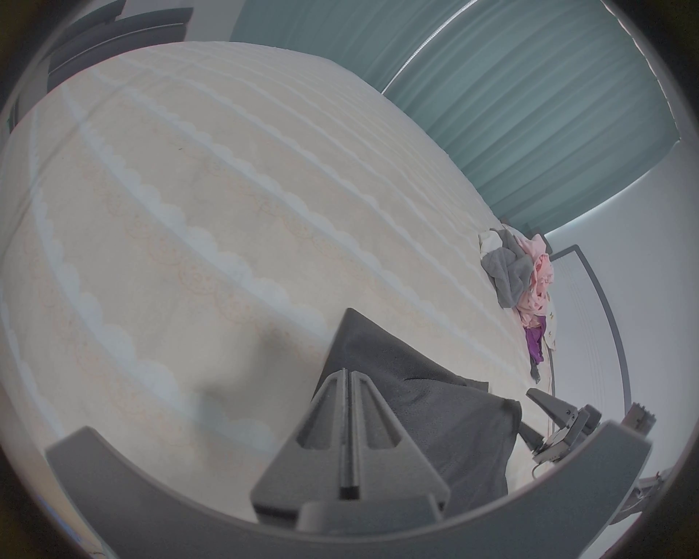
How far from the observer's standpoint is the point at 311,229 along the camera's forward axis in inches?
5.93

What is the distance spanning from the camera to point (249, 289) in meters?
0.108

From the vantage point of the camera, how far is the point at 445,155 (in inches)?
31.89

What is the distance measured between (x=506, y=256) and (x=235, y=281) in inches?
20.48

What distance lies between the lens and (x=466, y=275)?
0.292 m

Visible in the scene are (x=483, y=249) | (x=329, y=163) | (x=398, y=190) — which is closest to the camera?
(x=329, y=163)

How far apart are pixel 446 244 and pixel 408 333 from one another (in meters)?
0.195

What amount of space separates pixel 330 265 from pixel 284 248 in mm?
37

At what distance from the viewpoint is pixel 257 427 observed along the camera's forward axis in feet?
0.264

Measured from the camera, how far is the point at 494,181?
1105mm

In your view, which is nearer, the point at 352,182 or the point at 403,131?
the point at 352,182

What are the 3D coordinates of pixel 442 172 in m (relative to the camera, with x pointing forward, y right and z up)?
(0.537, 0.314, 0.357)

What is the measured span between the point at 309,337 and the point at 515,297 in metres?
0.474

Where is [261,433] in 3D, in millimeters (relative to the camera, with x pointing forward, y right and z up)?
(80, -48, -85)

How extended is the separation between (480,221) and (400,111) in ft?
2.304

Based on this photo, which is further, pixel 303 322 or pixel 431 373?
pixel 431 373

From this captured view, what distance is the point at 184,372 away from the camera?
2.83 inches

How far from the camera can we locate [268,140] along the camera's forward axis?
0.163 meters

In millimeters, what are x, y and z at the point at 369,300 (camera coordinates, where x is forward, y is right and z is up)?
(156, 17, -17)

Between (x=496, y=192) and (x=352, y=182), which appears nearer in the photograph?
(x=352, y=182)

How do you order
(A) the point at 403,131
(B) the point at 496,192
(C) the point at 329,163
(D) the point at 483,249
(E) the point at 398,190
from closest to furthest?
(C) the point at 329,163 → (E) the point at 398,190 → (D) the point at 483,249 → (A) the point at 403,131 → (B) the point at 496,192

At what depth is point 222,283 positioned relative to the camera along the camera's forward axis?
0.329 ft

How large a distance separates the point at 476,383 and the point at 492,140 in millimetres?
1543
